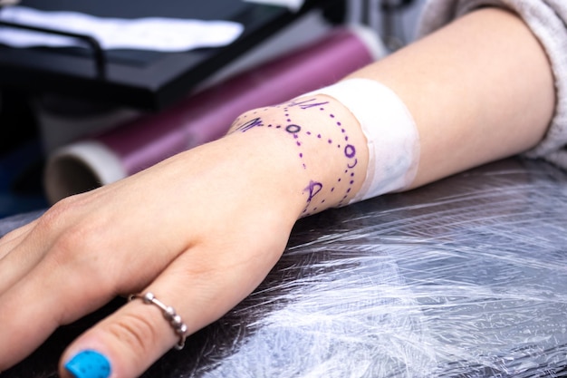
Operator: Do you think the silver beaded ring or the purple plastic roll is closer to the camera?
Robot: The silver beaded ring.
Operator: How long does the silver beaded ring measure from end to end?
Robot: About 2.0cm.
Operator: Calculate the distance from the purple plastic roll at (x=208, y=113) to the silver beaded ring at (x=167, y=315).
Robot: About 35.4cm.
